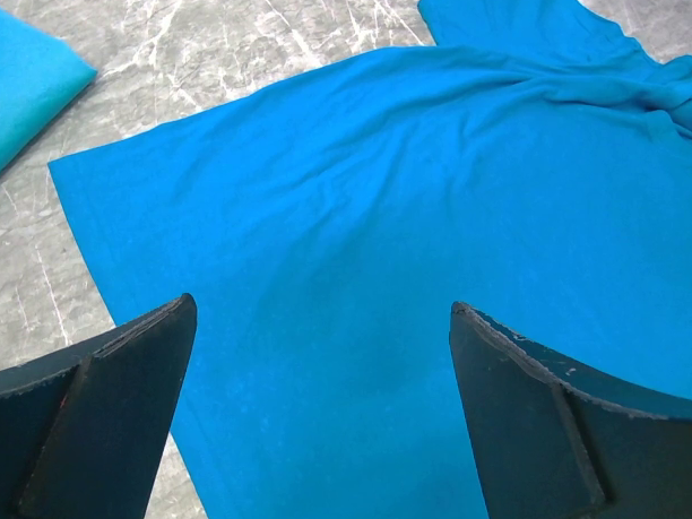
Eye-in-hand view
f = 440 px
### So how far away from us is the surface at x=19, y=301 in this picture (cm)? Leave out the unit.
32.9

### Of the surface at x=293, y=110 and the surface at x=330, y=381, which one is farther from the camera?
surface at x=293, y=110

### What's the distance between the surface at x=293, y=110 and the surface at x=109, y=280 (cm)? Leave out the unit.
21.6

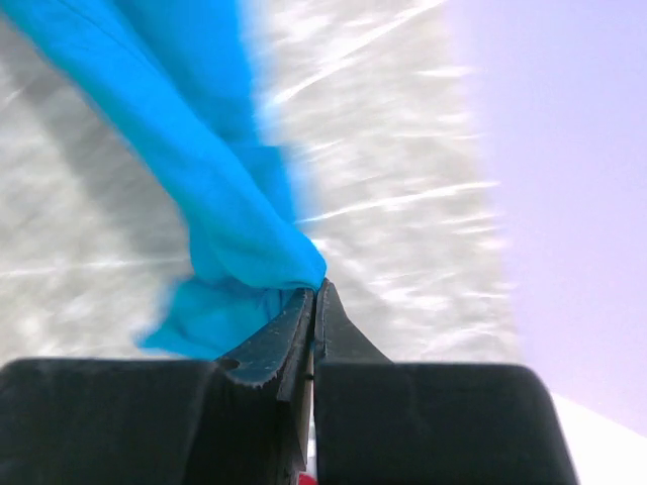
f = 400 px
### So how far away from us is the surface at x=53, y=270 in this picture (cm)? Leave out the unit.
32.6

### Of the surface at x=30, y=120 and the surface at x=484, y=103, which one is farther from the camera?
surface at x=484, y=103

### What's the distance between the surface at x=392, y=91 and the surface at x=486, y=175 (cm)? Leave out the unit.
18.9

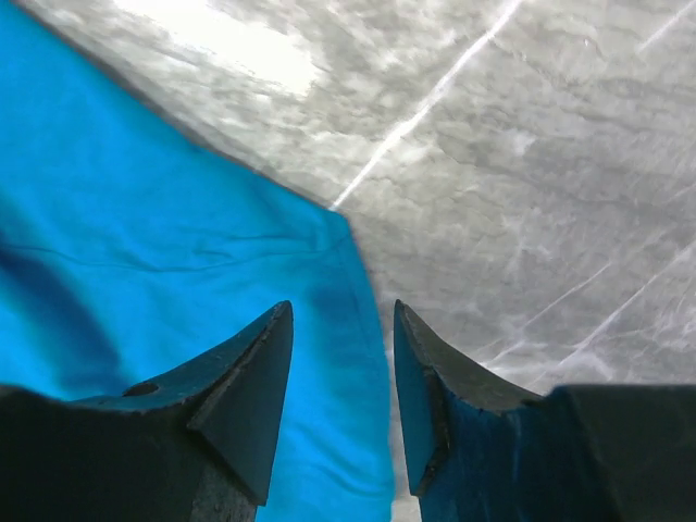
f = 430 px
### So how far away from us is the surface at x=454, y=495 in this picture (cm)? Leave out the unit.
6.6

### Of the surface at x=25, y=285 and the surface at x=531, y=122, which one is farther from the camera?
surface at x=25, y=285

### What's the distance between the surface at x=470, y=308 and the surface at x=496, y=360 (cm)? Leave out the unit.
2.8

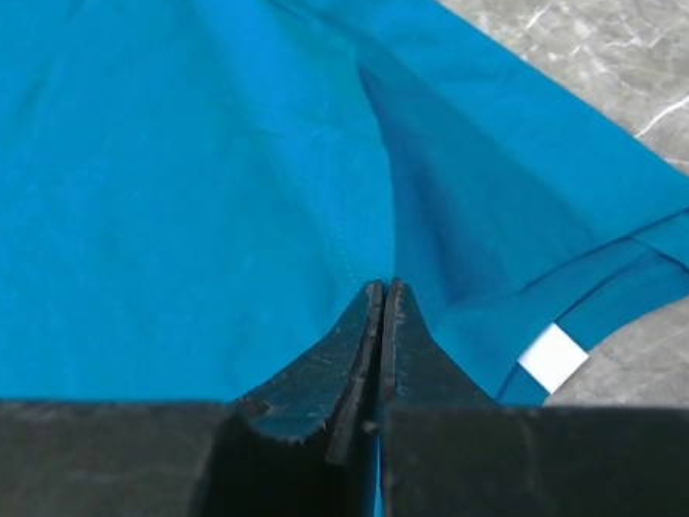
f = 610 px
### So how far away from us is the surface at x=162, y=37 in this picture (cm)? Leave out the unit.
30.6

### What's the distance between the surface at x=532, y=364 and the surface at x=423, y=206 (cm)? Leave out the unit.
9.1

